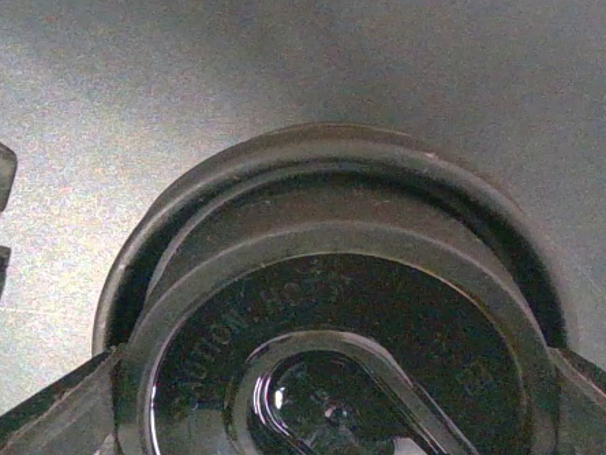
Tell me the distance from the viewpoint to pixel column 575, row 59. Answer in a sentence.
Measured from the camera, pixel column 575, row 59 is 17.3 cm away.
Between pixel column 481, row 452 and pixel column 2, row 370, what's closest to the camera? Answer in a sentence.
In the comparison between pixel column 481, row 452 and pixel column 2, row 370, the closer to the camera is pixel column 481, row 452.
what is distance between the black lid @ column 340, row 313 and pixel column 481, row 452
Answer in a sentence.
distance from the black lid @ column 340, row 313 to pixel column 481, row 452 is roughly 3.3 cm
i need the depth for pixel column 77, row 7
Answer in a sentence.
Pixel column 77, row 7 lies at roughly 17.3 cm from the camera.
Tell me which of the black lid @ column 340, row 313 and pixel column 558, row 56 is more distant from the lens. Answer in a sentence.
Between the black lid @ column 340, row 313 and pixel column 558, row 56, the greater distance from the camera belongs to pixel column 558, row 56.
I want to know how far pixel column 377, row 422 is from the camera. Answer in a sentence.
Pixel column 377, row 422 appears at a camera distance of 8.6 cm.
